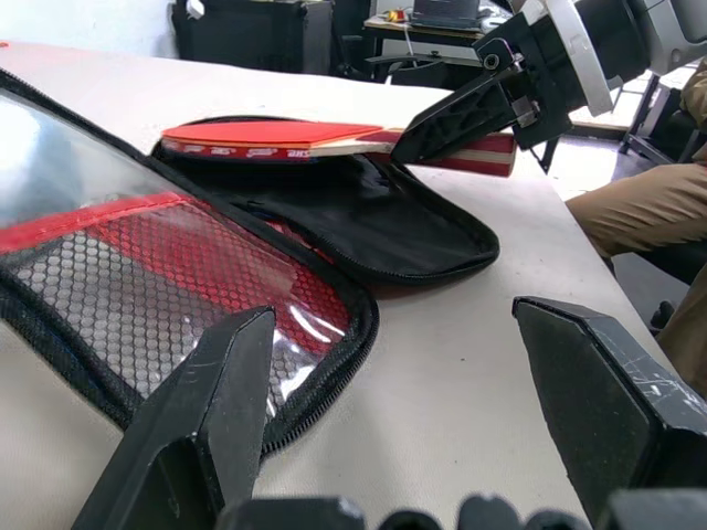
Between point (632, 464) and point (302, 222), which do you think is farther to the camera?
point (302, 222)

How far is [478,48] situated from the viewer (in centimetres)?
21.0

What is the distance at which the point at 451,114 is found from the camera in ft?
0.724

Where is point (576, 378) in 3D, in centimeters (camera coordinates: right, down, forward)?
(4.0, 2.0, 7.8)

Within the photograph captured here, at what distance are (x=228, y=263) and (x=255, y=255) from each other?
1.7 centimetres

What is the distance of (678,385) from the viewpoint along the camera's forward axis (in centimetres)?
6.4

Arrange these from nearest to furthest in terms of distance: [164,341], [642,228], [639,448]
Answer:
[639,448], [164,341], [642,228]

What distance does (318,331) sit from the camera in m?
0.178

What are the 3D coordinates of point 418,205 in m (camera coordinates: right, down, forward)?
(0.041, -0.039, 0.279)

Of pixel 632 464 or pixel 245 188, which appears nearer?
pixel 632 464

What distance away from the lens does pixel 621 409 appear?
0.066 m

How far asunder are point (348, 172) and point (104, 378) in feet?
0.668

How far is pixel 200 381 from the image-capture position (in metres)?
0.067

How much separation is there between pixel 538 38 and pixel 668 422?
0.198 m

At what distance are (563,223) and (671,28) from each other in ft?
0.488

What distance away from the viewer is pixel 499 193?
0.346 metres

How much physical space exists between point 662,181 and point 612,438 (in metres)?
1.021

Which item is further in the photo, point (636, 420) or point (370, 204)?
point (370, 204)

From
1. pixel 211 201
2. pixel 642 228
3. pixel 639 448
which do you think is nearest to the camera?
pixel 639 448

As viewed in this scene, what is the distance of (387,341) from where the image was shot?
0.196 m

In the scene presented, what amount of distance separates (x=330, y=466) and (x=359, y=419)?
0.071 feet

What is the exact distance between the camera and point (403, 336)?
20.0 centimetres

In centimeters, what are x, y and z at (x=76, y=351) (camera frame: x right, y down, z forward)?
(-8.1, 2.5, 12.7)
